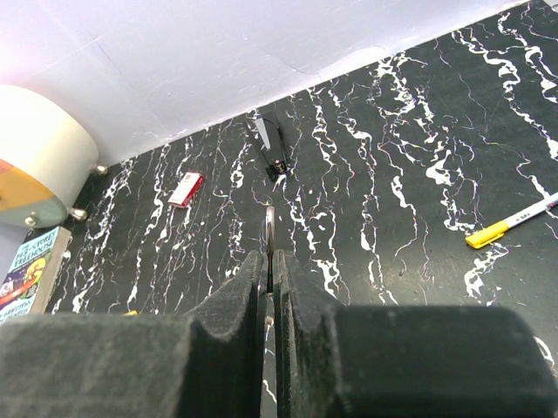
If I'm looking through this camera, how far away is the yellow-capped pen located at (514,222) in inches? No need to be exact. Reply in plain English. The yellow-capped pen located at (514,222) sits about 14 inches away.
Along the viewing direction, how far away is pixel (500,201) in inches? No need to be exact. Reply in plain English. Close to 15 inches.
Give the range difference of pixel (89,206) relative to pixel (432,196). (Unit: inches) No need to be exact. Reply in plain English. 13 inches behind.
Check whether the distance from the camera to pixel (223,318) is below 1.7 inches. Return a boolean. false
